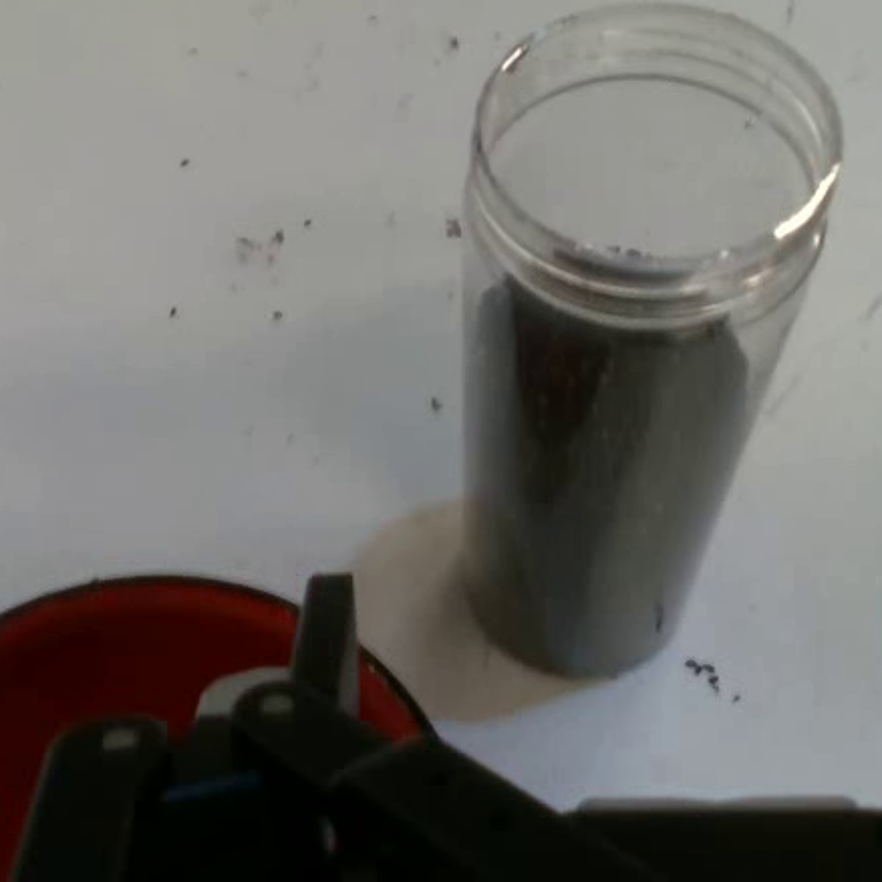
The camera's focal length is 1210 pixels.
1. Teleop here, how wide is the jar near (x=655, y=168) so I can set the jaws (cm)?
About 6.0 cm.
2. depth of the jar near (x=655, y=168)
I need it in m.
0.213 m.
